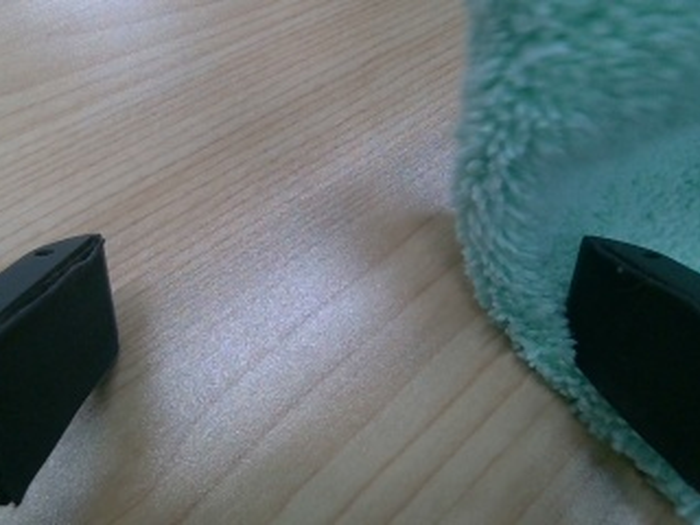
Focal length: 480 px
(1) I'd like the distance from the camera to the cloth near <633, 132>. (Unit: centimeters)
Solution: I'd say 10.3 cm.
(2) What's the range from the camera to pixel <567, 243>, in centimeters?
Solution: 9.7 cm.
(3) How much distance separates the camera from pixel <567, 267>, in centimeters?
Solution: It's 9.5 cm away.
